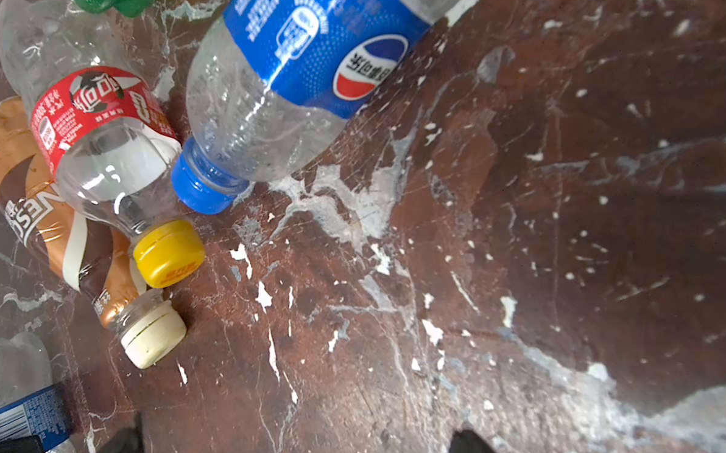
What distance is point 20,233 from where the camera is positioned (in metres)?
0.193

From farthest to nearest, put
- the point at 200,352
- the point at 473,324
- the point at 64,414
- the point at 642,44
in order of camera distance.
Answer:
the point at 64,414
the point at 200,352
the point at 473,324
the point at 642,44

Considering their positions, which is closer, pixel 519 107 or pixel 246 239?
pixel 519 107

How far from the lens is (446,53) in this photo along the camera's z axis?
0.498ft

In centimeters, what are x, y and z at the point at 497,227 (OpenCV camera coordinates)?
(4.4, 0.0, 15.2)

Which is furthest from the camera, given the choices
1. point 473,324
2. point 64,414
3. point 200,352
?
point 64,414

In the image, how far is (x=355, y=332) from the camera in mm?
181

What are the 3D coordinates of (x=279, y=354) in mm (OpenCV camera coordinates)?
(-42, 59, 200)

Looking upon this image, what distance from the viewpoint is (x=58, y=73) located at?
0.166 metres

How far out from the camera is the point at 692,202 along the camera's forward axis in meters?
0.131

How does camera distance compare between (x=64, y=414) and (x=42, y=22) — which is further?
(x=64, y=414)

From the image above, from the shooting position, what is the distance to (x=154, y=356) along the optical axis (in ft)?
0.667

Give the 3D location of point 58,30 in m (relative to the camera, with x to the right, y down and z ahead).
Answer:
(-0.146, -0.089, 0.172)

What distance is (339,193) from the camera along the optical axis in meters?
0.176

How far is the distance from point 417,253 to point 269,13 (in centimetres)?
9.6

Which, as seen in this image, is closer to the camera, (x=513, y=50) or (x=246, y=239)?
(x=513, y=50)

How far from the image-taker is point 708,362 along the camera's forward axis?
135mm

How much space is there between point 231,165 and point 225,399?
0.136m

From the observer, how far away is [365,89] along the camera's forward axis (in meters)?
0.142

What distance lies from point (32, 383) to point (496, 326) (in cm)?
39.0

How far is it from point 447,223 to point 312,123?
2.37 inches

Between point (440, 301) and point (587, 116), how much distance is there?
2.93 inches

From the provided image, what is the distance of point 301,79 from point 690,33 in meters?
0.106
